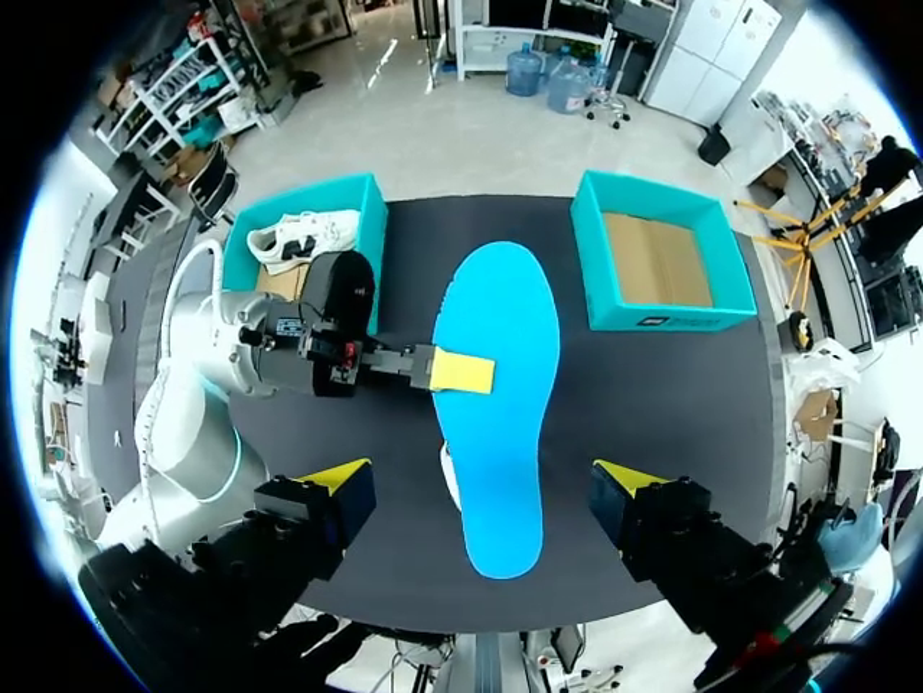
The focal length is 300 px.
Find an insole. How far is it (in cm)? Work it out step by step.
Pixel: (498, 391)
Edges: (436, 410), (545, 410)
Size in pixels = 545 − 436 = 109 px
True size ≈ 7.3 cm
Distance = focal length × true size ÷ size in pixels = 300 × 7.3 ÷ 109 = 20.1 cm
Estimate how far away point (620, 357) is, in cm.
56.5
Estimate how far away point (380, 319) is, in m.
0.575
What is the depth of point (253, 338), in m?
0.167
